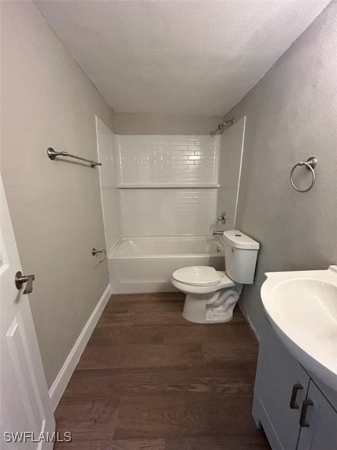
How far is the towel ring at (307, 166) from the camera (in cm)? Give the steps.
Edge pixels: (308, 158), (307, 192)
Real span ~ 18.1 cm
Span in pixels = sqrt((308 - 307)**2 + (192 - 158)**2) = 34 px
Focal length ~ 180 px
Distance from the camera = focal length * real span / span in pixels = 180 * 18.1 / 34 = 95.8 cm
